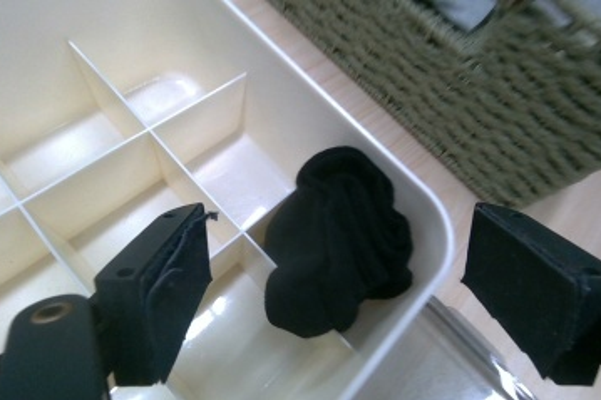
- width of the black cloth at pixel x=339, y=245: 6.1cm
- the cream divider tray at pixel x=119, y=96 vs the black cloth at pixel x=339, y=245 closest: the black cloth
